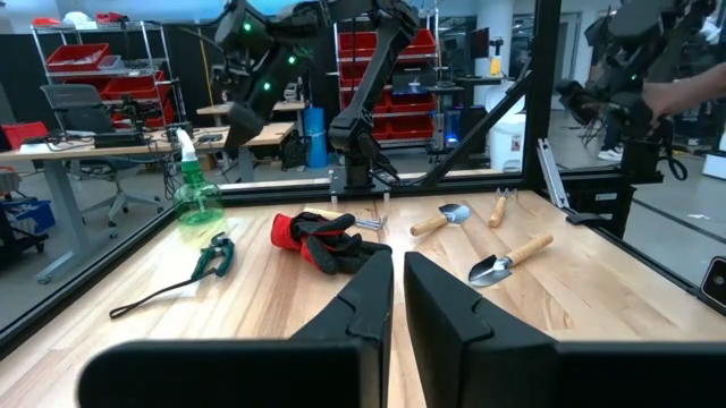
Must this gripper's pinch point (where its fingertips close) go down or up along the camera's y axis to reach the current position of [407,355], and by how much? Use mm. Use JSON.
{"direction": "down", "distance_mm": 118}

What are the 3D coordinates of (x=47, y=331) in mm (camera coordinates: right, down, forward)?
(-350, 136, 398)

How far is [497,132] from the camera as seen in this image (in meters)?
3.840

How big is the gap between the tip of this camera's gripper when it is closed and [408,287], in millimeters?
16

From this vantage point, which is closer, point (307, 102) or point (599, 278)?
point (599, 278)

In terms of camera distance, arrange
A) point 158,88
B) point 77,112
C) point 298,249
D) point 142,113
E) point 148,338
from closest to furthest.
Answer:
1. point 148,338
2. point 298,249
3. point 142,113
4. point 77,112
5. point 158,88

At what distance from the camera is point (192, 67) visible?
451.7 centimetres

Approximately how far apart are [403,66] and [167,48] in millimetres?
2846

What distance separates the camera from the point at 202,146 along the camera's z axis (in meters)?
1.990

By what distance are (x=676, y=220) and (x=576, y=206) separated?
2.561m

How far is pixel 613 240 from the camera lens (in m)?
0.535

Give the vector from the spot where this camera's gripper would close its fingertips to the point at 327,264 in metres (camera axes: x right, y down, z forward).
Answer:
(-0.059, 0.052, 0.351)

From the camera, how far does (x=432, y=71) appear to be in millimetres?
4322

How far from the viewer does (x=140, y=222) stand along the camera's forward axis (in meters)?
3.031

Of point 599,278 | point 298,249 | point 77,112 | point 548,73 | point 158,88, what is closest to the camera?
point 599,278

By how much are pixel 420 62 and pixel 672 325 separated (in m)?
4.468

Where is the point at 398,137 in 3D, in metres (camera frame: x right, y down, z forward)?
(0.420, -0.898, 4.720)

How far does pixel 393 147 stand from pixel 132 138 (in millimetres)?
3212

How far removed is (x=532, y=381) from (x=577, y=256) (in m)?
0.534

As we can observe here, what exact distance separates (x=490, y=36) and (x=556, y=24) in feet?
11.619

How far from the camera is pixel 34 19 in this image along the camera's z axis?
4.115 meters

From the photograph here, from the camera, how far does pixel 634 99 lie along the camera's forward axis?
51.6 cm

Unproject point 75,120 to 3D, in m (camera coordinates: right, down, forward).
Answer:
(-2.406, -0.720, 3.007)

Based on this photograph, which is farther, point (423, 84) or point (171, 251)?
point (423, 84)

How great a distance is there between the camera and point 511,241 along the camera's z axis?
546mm

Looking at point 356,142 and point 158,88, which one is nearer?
point 356,142

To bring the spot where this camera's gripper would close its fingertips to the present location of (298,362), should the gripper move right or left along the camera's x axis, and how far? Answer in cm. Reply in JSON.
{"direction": "left", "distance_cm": 1.7}
